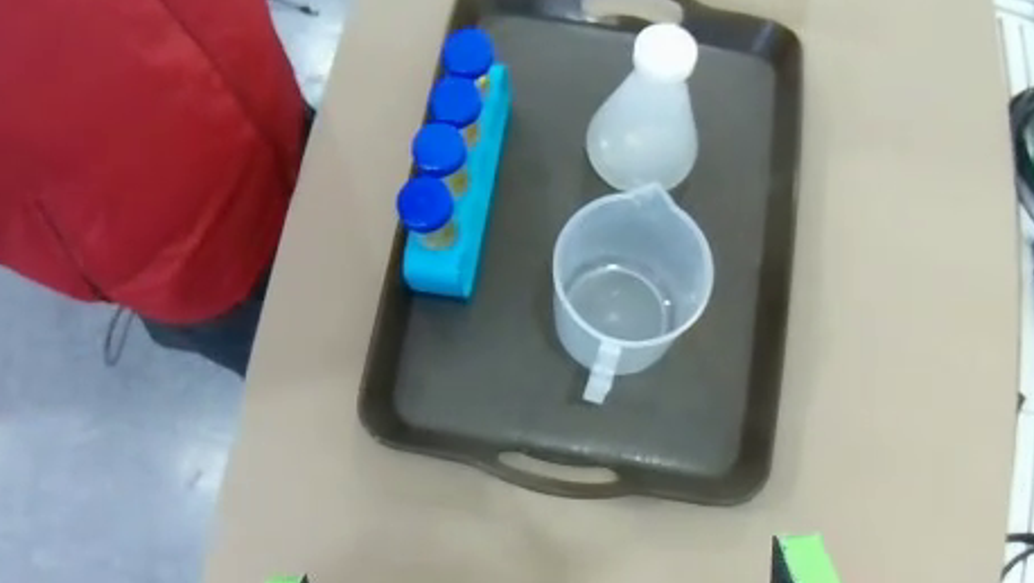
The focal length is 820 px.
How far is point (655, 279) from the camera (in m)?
0.58
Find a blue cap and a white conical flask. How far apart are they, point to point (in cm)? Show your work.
Blue cap: pixel (425, 202), depth ≈ 49.9 cm
White conical flask: pixel (640, 138), depth ≈ 54.4 cm
Offset across the image ≈ 15.4 cm
Depth offset = 54.4 − 49.9 = 4.5 cm
Distance = √(offset across the image² + depth offset²) = √(15.4² + 4.5²) = 16.0 cm
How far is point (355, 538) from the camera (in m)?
0.57
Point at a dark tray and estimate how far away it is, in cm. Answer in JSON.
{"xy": [470, 380], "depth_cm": 58.4}
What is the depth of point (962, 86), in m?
0.61
